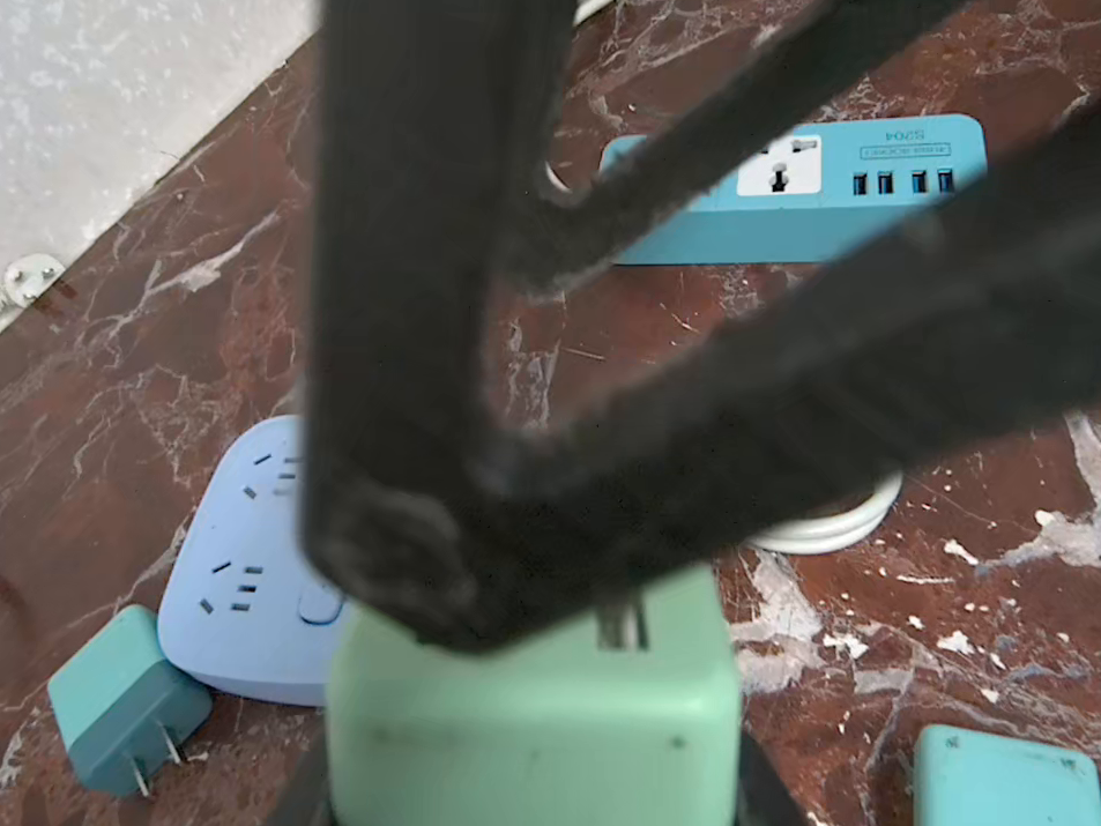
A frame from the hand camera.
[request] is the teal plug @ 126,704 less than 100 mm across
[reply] Yes.
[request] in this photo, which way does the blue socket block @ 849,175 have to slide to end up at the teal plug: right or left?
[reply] left
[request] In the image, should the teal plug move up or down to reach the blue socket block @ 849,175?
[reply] up
